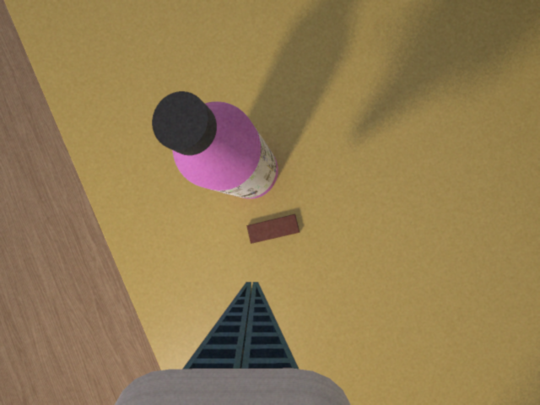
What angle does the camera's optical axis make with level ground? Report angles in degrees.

80

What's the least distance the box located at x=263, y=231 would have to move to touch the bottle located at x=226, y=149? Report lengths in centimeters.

2.5

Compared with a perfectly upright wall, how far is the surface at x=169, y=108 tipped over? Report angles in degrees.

90

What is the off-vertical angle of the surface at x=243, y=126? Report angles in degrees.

28

